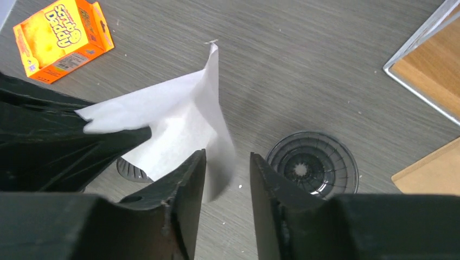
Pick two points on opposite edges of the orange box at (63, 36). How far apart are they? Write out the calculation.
Actual span ~ 16.0 cm
Edge pixels: (22, 60), (102, 14)
Apparent span = sqrt((102 - 22)**2 + (60 - 14)**2) = 92 px
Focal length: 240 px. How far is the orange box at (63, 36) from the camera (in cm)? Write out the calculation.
Distance from the camera = focal length * actual span / apparent span = 240 * 16.0 / 92 = 41.7 cm
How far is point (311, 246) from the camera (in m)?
0.048
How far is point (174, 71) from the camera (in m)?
0.398
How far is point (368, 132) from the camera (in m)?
0.333
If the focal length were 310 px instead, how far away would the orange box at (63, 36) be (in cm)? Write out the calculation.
Distance from the camera = focal length * actual span / apparent span = 310 * 16.0 / 92 = 53.9 cm
